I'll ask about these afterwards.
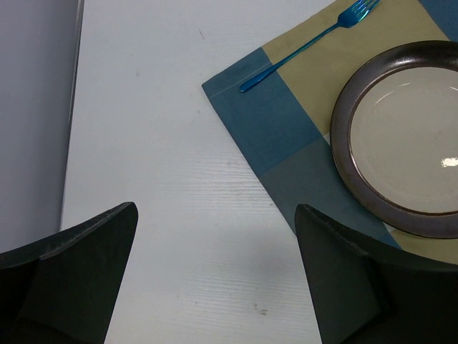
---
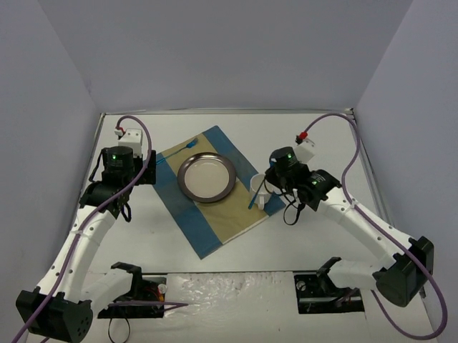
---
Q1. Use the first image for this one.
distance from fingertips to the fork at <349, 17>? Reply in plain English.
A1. From the fingertips, the distance to the fork at <349, 17> comes to 349 millimeters.

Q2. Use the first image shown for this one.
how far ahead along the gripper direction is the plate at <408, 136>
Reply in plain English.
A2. The approach depth from the fingertips to the plate at <408, 136> is about 162 millimeters.

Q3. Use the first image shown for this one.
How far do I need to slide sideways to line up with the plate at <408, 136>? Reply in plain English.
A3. The arm's lateral step to align the jaws with the plate at <408, 136> is 219 millimeters right.

